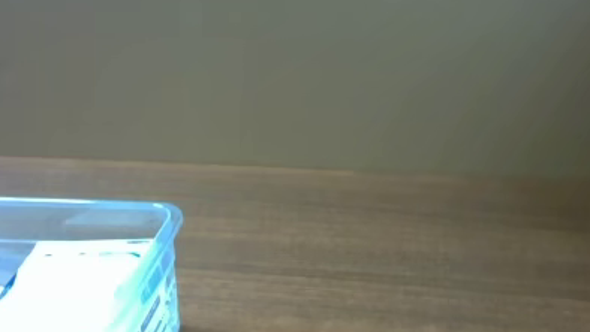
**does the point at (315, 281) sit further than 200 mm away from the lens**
yes

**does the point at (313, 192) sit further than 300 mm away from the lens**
yes

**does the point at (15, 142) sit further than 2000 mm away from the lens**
no

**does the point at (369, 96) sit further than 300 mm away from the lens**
yes

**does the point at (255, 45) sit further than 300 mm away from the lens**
yes

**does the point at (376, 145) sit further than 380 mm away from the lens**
yes

